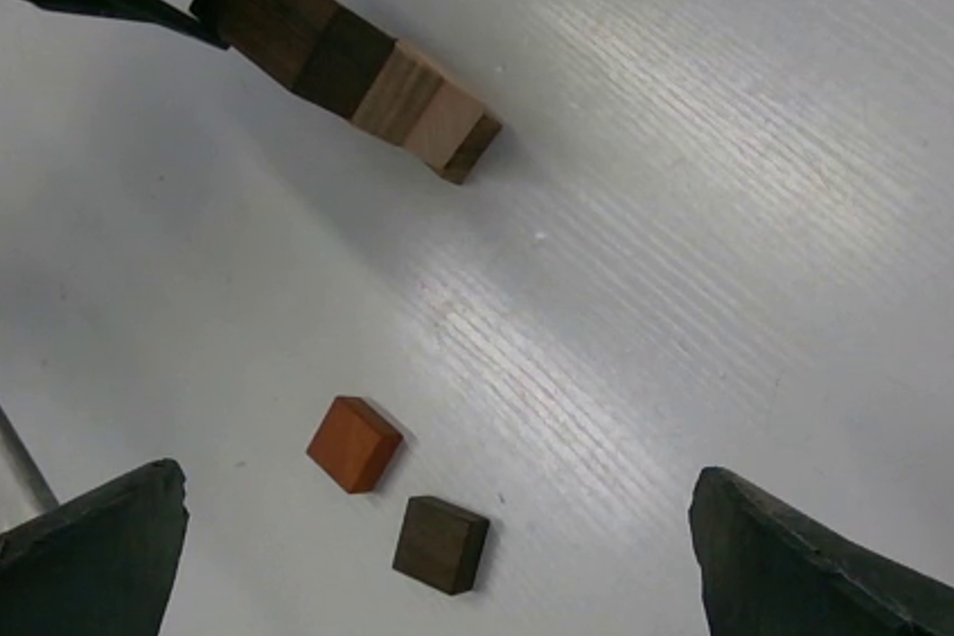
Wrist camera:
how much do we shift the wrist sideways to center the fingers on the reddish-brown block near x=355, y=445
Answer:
0.040m to the left.
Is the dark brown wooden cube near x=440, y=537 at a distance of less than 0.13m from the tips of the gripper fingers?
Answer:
No.
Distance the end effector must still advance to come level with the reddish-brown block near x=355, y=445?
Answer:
0.125m.
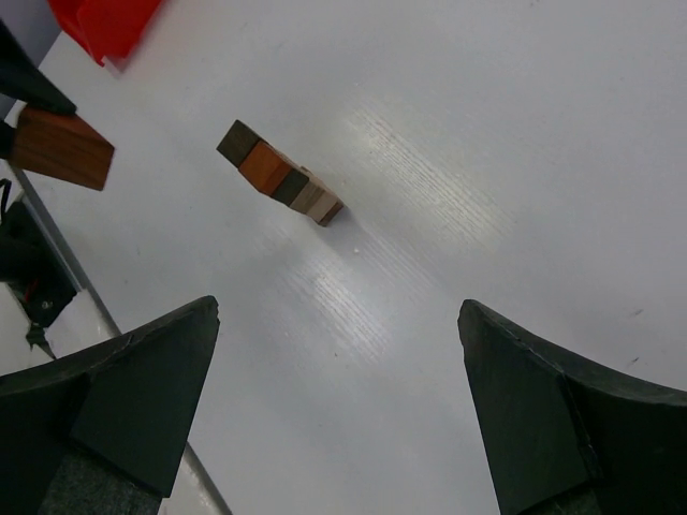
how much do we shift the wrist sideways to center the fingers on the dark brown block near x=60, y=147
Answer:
0.142m to the left.
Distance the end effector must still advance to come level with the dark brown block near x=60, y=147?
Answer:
0.093m.
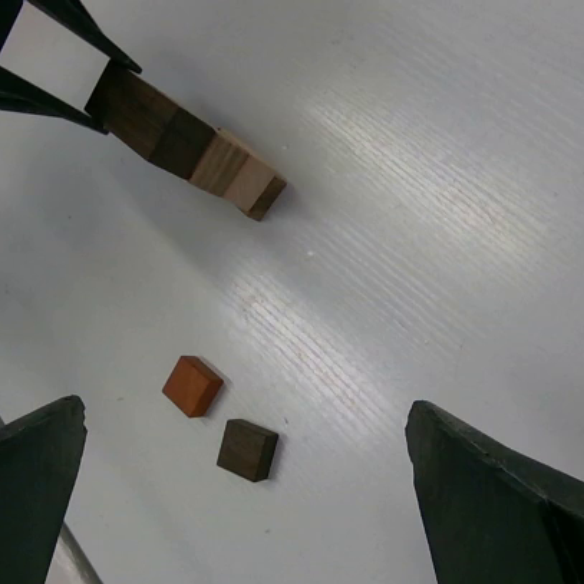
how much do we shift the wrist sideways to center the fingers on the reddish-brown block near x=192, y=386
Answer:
0.041m to the left.
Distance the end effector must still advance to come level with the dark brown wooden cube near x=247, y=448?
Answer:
0.085m.
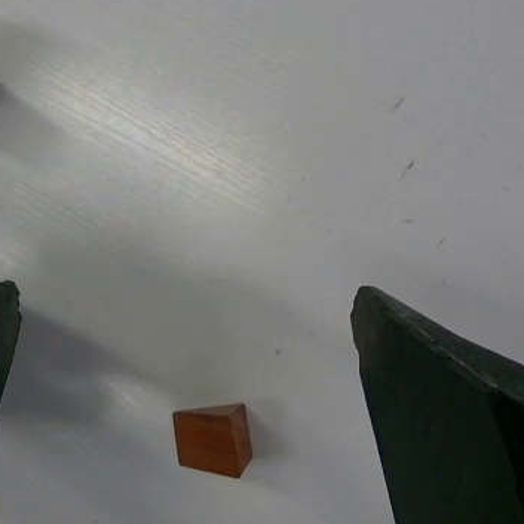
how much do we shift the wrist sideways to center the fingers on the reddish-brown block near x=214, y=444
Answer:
0.010m to the right.
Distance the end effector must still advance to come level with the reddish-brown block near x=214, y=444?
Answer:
0.023m.
